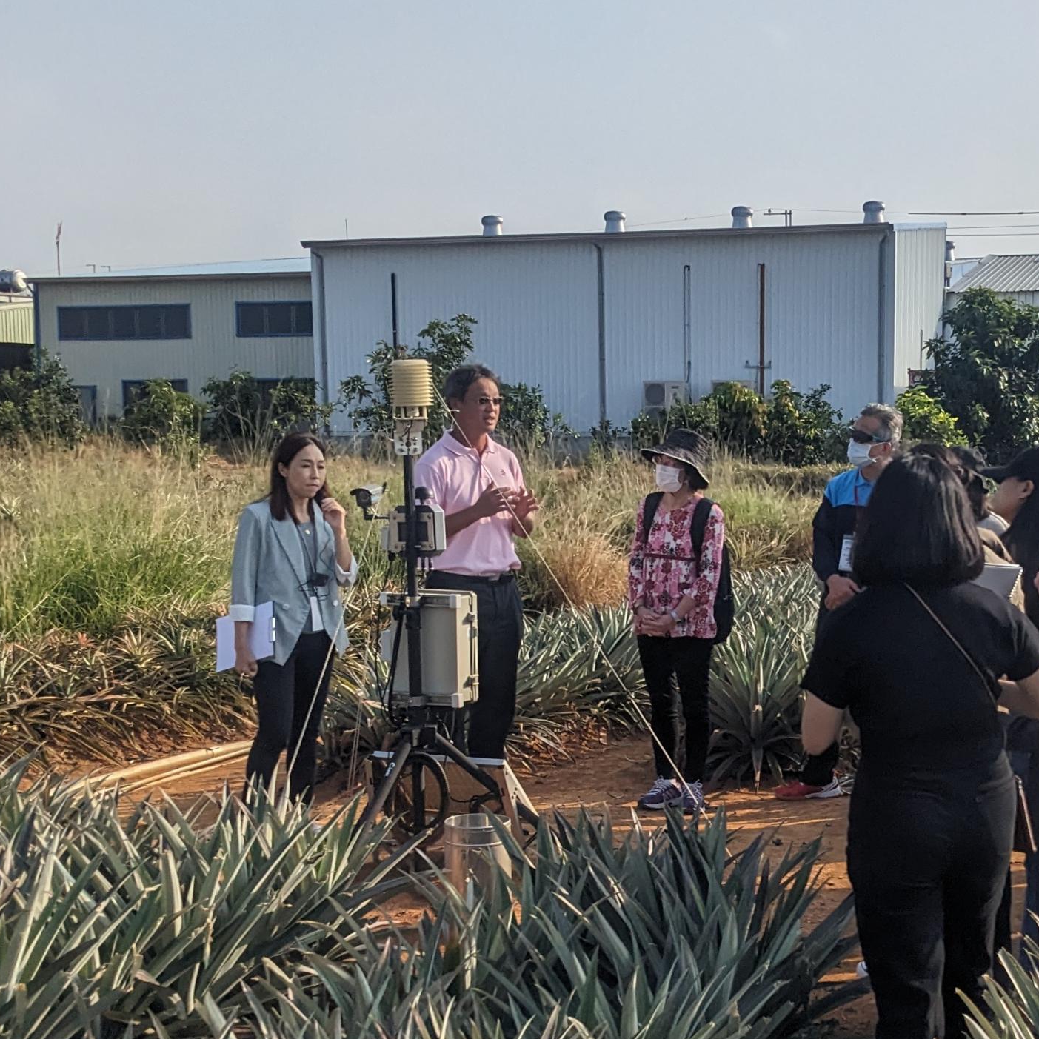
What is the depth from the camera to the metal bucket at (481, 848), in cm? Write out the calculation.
Edge pixels: (478, 811), (478, 892)
True size parallel to the image plane: about 23.6 cm
Size in pixels = 892 - 811 = 81 px
Focal length: about 1610 px
Depth = focal length * true size / size in pixels = 1610 * 23.6 / 81 = 469.1 cm
